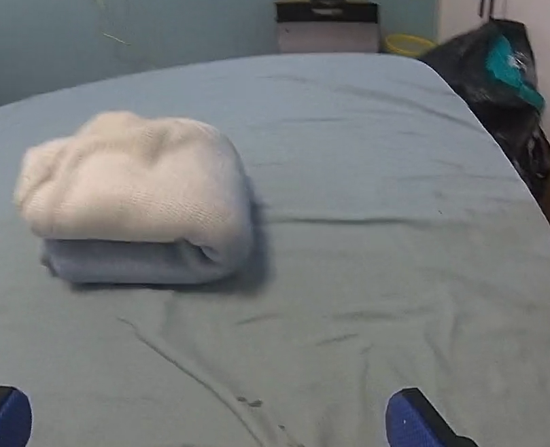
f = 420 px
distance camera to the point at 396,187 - 55 centimetres
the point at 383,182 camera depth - 56 centimetres
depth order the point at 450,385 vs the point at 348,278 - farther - The point at 348,278
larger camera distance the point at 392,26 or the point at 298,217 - The point at 392,26
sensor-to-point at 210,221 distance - 38 centimetres
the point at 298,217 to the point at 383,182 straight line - 14 centimetres
